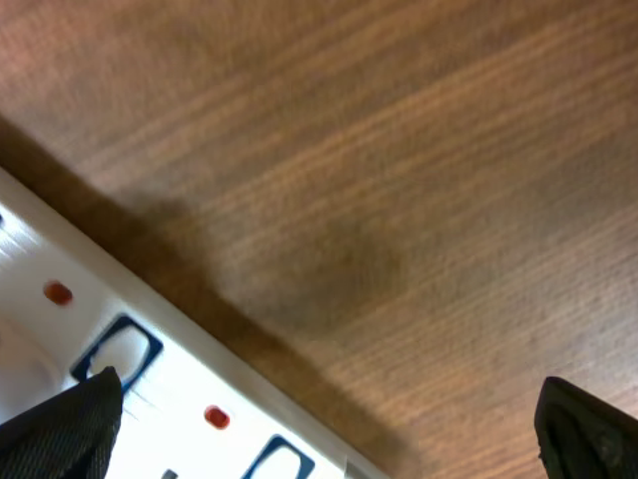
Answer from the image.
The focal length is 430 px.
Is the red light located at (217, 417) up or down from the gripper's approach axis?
Down.
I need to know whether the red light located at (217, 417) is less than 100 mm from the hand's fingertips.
Yes.
